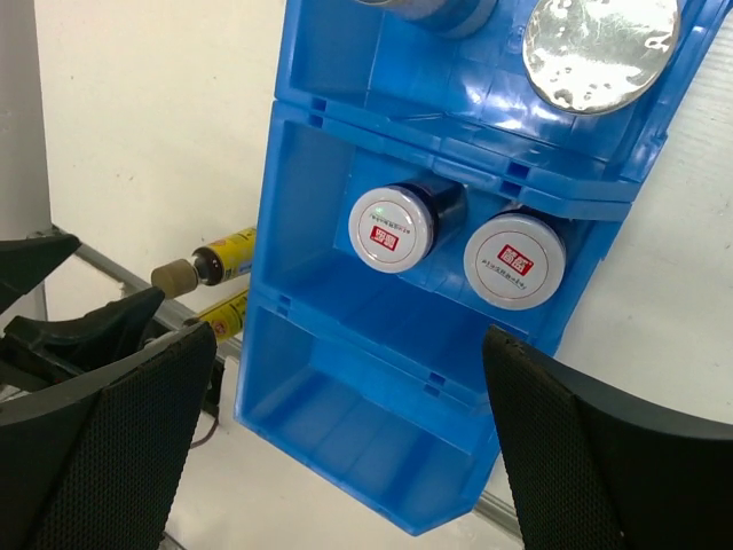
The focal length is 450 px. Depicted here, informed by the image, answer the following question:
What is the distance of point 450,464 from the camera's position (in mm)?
440

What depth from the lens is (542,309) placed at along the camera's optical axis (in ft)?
1.22

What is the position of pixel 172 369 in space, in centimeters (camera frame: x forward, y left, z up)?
(11.7, 5.1, -2.3)

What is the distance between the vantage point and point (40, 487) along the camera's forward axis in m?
0.07

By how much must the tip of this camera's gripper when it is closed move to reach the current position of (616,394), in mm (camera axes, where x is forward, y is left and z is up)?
(-60, -56, -6)

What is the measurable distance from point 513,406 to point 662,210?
275 millimetres

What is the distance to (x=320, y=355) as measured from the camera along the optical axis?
51.0 centimetres

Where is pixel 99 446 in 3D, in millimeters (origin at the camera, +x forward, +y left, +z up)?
(85, 52, -32)

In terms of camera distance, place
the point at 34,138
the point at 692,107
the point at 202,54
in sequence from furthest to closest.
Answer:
the point at 34,138
the point at 202,54
the point at 692,107

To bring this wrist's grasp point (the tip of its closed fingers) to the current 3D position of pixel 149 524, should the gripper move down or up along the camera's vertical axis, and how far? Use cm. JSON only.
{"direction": "down", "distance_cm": 4.1}

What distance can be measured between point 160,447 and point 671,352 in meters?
0.37

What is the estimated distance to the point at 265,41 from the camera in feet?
1.37

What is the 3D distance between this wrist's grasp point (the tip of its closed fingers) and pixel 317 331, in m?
0.21

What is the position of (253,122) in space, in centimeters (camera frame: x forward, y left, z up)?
(45.4, 11.5, 16.2)

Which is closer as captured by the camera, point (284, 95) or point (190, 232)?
point (284, 95)

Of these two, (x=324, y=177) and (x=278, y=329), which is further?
(x=278, y=329)

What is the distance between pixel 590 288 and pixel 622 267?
0.03 meters

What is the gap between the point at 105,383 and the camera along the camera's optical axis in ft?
0.30

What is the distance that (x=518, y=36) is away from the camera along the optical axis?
1.048 feet

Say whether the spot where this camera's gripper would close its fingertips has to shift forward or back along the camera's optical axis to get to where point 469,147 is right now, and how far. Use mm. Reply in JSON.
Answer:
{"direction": "forward", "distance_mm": 107}

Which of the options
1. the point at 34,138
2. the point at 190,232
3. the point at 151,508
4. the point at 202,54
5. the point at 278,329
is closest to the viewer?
the point at 151,508

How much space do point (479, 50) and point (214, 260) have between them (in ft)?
0.90

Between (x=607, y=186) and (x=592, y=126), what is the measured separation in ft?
0.28

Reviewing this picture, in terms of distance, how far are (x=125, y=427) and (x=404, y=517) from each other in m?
0.34

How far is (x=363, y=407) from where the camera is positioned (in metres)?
0.48

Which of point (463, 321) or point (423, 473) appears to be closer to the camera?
point (463, 321)

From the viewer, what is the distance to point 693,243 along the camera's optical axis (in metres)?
0.31
